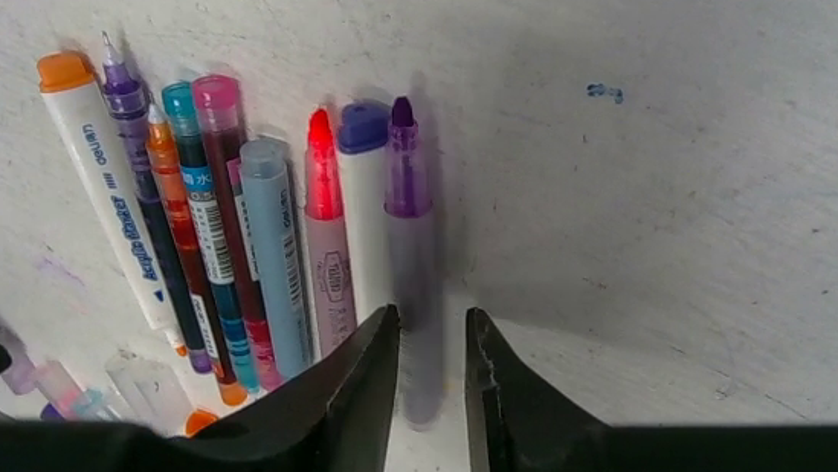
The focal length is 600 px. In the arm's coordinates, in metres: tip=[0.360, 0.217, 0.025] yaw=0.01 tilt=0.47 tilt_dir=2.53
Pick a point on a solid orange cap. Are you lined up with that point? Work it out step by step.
Solid orange cap: pixel (63, 71)
Where the gripper would land: (439, 307)
Gap right in the picture ≈ -0.104 m
Gap up in the picture ≈ 0.050 m
Picture right, in the arm's axes = (cos(yaw), sin(yaw)) = (cos(0.01), sin(0.01)) = (1.000, 0.010)
Picture up, in the arm's axes = (-sin(yaw), cos(yaw)) = (-0.010, 1.000)
Move = gap right × picture right + gap up × picture up = -0.104 × (1.000, 0.010) + 0.050 × (-0.010, 1.000) = (-0.104, 0.049) m
Target = tip + move = (0.360, 0.217) + (-0.104, 0.049) = (0.256, 0.266) m
Distance to move = √((-0.104)² + 0.049²) = 0.115 m
Lined up (within 0.02 m)? 0.115 ≥ 0.02, so no
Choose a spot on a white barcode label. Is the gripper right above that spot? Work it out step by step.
White barcode label: pixel (205, 211)
Where the gripper would land: (439, 307)
Gap right in the picture ≈ -0.067 m
Gap up in the picture ≈ 0.016 m
Picture right, in the arm's axes = (cos(yaw), sin(yaw)) = (cos(0.01), sin(0.01)) = (1.000, 0.010)
Picture up, in the arm's axes = (-sin(yaw), cos(yaw)) = (-0.010, 1.000)
Move = gap right × picture right + gap up × picture up = -0.067 × (1.000, 0.010) + 0.016 × (-0.010, 1.000) = (-0.067, 0.015) m
Target = tip + move = (0.360, 0.217) + (-0.067, 0.015) = (0.293, 0.232) m
Distance to move = √((-0.067)² + 0.015²) = 0.069 m
Lined up (within 0.02 m)? 0.069 ≥ 0.02, so no
